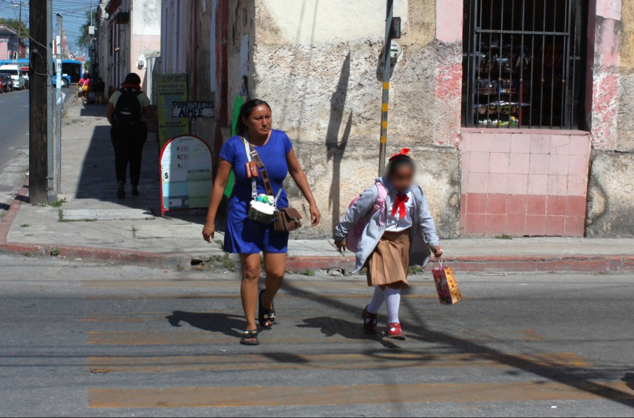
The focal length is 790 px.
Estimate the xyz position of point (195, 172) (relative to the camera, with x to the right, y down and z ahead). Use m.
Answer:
(-1.69, -0.51, 11.09)

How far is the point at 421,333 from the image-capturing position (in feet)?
20.6

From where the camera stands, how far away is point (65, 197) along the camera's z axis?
12164 mm

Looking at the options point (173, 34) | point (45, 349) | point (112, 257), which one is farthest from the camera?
point (173, 34)

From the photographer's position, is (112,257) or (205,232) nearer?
(205,232)

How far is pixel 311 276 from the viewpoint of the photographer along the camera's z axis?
334 inches

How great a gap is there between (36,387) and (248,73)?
19.1 ft

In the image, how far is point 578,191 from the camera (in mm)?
10133

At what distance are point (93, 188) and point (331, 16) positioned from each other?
5744 millimetres

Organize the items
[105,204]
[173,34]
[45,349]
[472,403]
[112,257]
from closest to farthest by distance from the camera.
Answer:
[472,403] → [45,349] → [112,257] → [105,204] → [173,34]

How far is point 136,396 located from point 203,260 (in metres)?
4.01

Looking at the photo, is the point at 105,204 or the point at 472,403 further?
the point at 105,204

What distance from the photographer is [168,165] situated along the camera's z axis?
10930mm

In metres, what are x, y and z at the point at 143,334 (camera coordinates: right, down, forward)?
(-1.31, 0.95, 5.98)

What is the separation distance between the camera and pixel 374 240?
5.75m

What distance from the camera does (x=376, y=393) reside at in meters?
4.80

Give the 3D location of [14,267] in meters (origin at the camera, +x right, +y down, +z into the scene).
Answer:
(-3.19, 0.61, 8.36)

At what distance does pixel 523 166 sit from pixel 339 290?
11.5 feet

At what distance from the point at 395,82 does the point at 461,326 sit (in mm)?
4093

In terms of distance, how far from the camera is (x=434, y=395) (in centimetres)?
480

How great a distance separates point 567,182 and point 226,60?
17.2 feet

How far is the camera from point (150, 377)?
5.00m

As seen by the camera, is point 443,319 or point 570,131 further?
point 570,131
